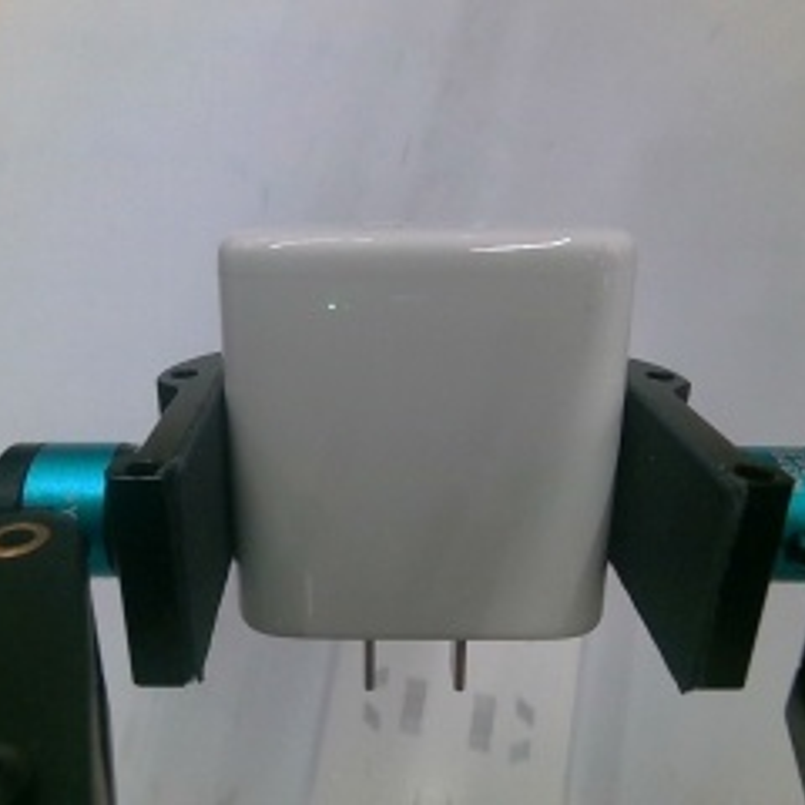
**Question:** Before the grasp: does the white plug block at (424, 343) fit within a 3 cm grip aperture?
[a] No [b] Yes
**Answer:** a

